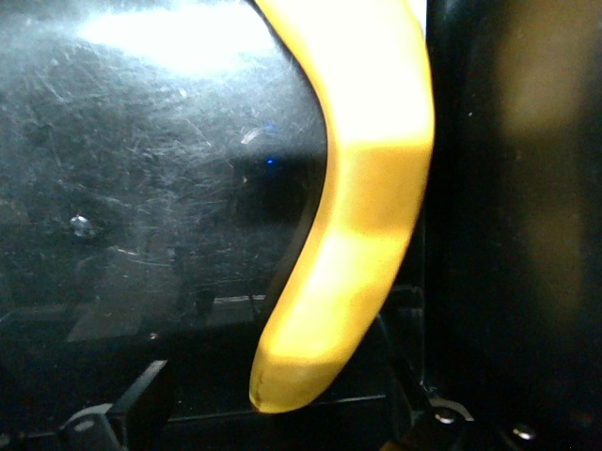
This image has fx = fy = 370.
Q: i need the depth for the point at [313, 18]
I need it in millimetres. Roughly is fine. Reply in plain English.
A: 116 mm or so.
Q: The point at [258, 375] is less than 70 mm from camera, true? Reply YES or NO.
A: NO.
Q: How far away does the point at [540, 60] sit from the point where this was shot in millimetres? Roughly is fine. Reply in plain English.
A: Somewhere near 93 mm.
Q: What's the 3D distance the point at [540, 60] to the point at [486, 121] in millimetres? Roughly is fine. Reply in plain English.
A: Around 25 mm.
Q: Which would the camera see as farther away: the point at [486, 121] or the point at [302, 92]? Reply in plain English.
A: The point at [302, 92] is farther.
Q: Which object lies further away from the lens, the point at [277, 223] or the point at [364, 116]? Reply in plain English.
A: The point at [277, 223] is the farther one.
